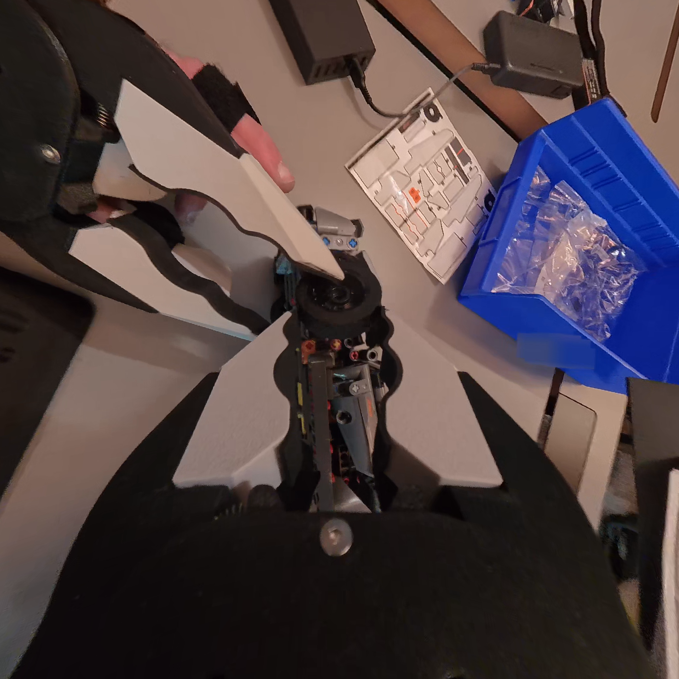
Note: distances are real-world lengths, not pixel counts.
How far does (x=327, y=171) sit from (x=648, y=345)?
18.14 inches

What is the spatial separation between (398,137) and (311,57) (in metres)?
0.11

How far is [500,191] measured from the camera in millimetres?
317

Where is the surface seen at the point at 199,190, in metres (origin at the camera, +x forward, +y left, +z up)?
(0.112, 0.055, 0.058)

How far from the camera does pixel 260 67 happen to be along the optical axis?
25.3 centimetres

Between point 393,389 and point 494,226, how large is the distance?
0.969ft

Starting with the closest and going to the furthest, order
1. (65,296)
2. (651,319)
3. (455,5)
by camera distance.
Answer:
(65,296) → (455,5) → (651,319)

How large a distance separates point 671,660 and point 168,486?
0.871ft

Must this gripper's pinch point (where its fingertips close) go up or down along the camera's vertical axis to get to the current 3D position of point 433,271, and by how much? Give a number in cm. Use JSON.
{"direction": "up", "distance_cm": 6.1}

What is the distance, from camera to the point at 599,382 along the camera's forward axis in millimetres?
370

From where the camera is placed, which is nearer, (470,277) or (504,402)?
(470,277)

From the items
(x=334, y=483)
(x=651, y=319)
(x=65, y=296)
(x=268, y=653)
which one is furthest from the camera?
(x=651, y=319)

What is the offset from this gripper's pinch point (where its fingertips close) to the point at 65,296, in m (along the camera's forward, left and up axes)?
(0.046, 0.192, 0.015)

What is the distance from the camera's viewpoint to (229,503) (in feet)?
0.20

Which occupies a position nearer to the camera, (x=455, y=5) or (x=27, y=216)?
(x=27, y=216)

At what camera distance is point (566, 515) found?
57 mm

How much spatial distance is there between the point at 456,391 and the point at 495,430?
1.5 cm

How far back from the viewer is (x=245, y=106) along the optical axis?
13.1 centimetres

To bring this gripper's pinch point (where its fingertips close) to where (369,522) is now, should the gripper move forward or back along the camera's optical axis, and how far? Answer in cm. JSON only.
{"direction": "back", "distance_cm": 10.1}

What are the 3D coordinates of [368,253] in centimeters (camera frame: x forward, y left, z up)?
(29.4, -3.0, 8.9)

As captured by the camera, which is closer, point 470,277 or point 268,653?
point 268,653

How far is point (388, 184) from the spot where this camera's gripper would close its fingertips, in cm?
21.6

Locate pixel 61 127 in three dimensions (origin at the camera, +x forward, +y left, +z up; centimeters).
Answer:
(9.8, 9.6, 7.3)

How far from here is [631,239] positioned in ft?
1.25

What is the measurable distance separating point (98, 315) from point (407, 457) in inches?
9.83

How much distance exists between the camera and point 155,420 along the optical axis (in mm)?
228

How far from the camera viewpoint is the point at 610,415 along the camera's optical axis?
44.0 centimetres
